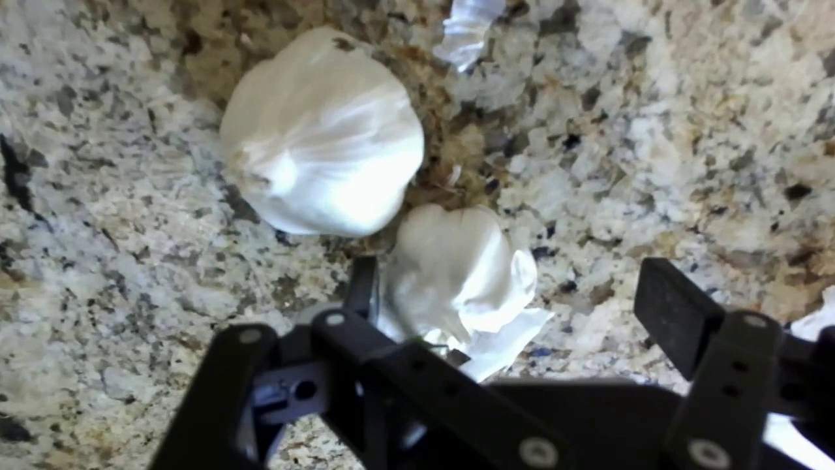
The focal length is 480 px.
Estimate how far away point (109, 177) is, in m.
0.170
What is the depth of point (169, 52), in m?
0.153
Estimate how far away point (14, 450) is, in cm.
22.2
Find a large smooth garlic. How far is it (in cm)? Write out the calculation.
Pixel: (323, 131)
Endpoints: (251, 69), (395, 213)
Span in pixels = sqrt((395 - 251)^2 + (213 - 69)^2) = 204 px
Real span ≈ 5.8 cm
Depth = focal length * real span / span in pixels = 480 * 5.8 / 204 = 13.6 cm
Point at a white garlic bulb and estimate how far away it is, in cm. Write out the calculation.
Pixel: (459, 279)
Endpoints: (392, 255), (533, 295)
Span in pixels = sqrt((533 - 392)^2 + (295 - 255)^2) = 147 px
Real span ≈ 4.7 cm
Depth = focal length * real span / span in pixels = 480 * 4.7 / 147 = 15.3 cm
